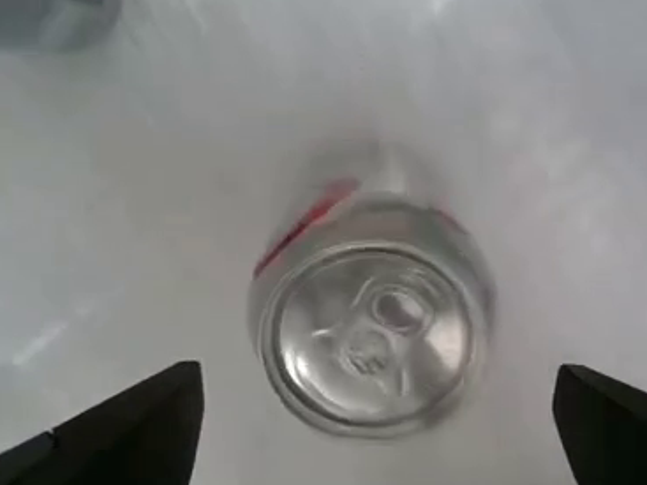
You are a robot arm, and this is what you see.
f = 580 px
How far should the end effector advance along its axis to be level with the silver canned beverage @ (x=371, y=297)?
15.1 cm

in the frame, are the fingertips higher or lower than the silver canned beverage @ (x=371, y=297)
Lower

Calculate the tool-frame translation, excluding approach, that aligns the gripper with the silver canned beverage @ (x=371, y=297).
Right 0.7 cm and down 4.1 cm

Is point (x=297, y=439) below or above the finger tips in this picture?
Below

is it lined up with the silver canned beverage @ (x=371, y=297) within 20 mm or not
No

